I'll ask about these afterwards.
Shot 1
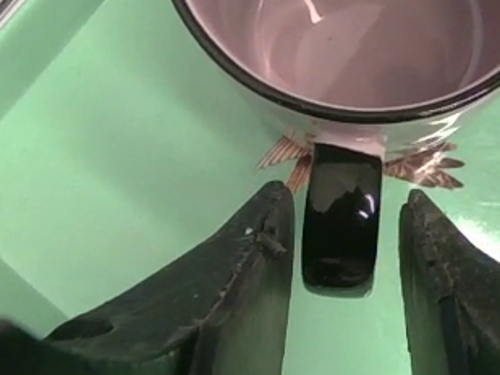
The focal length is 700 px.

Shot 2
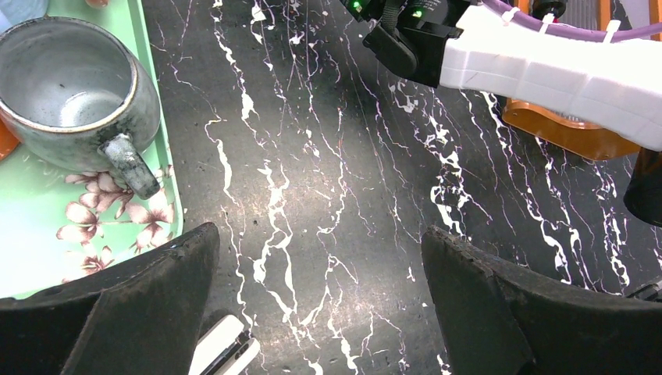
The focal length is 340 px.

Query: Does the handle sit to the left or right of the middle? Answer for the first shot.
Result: right
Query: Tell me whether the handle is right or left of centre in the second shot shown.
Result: left
